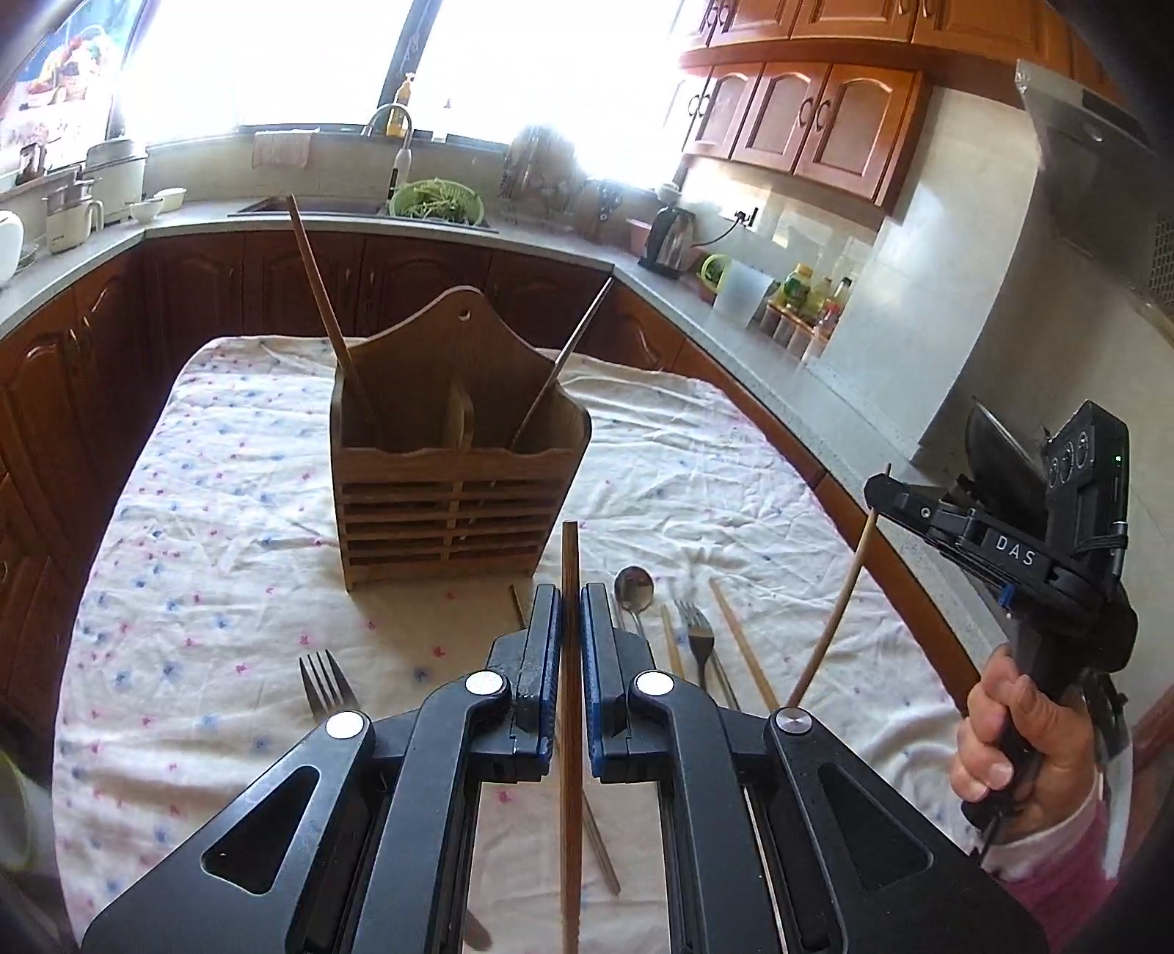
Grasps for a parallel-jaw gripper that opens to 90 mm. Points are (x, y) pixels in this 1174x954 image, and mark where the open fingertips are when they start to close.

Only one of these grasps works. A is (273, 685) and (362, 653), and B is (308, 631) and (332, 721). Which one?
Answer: A

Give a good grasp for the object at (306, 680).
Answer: [[274, 692], [362, 656]]

